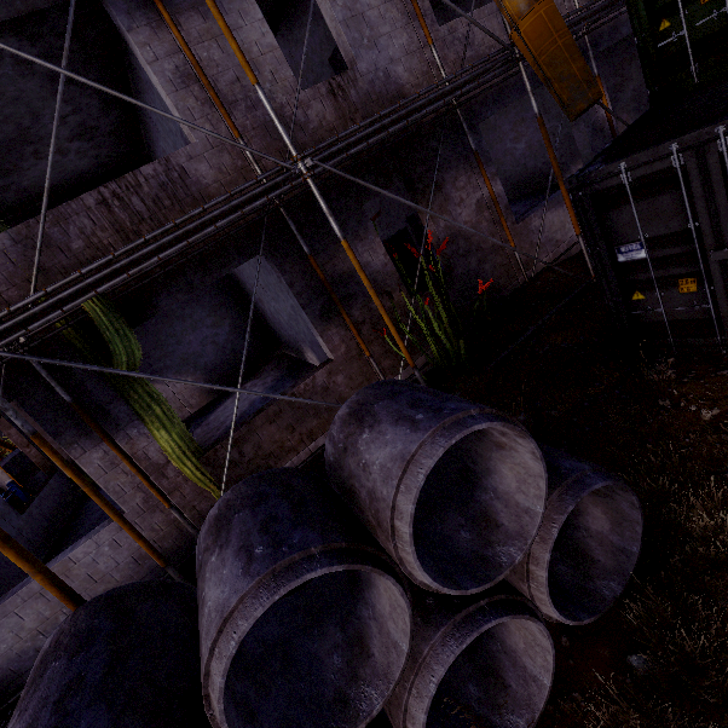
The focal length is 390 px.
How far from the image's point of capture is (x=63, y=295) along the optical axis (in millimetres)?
3833

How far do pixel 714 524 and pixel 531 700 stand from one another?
6.29 ft

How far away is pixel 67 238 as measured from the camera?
16.9 ft

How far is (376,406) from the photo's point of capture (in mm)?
2968

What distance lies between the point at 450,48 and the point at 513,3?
3.77 meters

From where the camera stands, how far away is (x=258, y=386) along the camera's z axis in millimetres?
12178

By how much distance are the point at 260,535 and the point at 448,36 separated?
892 centimetres

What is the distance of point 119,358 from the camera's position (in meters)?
5.31

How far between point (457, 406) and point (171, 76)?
20.5 ft

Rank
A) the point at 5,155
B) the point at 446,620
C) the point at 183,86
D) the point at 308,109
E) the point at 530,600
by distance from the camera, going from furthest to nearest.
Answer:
the point at 5,155
the point at 308,109
the point at 183,86
the point at 530,600
the point at 446,620

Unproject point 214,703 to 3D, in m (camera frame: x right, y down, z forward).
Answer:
(-0.74, 1.67, 1.95)

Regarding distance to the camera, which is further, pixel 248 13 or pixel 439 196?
pixel 439 196

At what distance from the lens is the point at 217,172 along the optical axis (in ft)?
19.1

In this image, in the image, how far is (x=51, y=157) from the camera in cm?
484

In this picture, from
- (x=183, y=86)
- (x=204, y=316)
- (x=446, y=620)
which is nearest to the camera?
(x=446, y=620)

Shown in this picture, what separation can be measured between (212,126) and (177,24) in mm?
1347

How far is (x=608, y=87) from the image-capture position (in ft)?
38.6

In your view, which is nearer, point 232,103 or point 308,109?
point 232,103

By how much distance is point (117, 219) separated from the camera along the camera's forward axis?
5374 millimetres

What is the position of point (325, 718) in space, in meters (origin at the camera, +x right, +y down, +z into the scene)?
(-0.23, 2.13, 2.37)

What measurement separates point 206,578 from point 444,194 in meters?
7.39

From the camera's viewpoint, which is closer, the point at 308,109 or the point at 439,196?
the point at 308,109

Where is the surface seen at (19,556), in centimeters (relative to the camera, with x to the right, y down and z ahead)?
(-240, 134, 271)
